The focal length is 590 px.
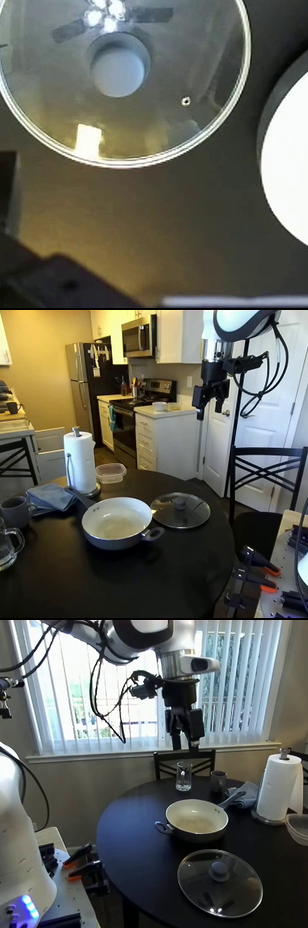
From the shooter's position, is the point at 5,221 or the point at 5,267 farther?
the point at 5,221

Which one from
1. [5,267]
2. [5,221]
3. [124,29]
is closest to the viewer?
[5,267]

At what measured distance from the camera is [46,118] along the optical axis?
642 mm

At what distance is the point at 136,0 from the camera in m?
0.578

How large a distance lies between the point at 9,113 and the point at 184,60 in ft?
0.658

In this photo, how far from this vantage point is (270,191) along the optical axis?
61.2 centimetres

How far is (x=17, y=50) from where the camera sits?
603 mm

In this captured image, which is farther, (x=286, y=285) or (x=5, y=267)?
(x=286, y=285)

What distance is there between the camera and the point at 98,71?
557 mm

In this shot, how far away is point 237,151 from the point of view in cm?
66.3

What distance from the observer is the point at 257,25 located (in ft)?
1.937

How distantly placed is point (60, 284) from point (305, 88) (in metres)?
0.496

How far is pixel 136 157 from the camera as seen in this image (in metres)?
0.666

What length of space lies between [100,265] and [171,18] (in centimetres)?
32.8

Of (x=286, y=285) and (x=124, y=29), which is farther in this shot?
(x=286, y=285)

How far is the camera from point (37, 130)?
0.646 m

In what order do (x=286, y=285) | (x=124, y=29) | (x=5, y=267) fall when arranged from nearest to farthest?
(x=5, y=267) < (x=124, y=29) < (x=286, y=285)

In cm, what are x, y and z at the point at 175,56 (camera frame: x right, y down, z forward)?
(2.1, -10.0, 60.6)

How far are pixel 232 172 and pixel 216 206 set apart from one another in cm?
4.9

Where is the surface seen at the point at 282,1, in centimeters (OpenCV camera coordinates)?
(12.1, -14.7, 57.7)

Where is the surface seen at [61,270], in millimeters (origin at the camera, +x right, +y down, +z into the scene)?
(-15, 19, 96)

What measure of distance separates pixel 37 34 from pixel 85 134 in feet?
0.409

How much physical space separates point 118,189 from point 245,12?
247 millimetres
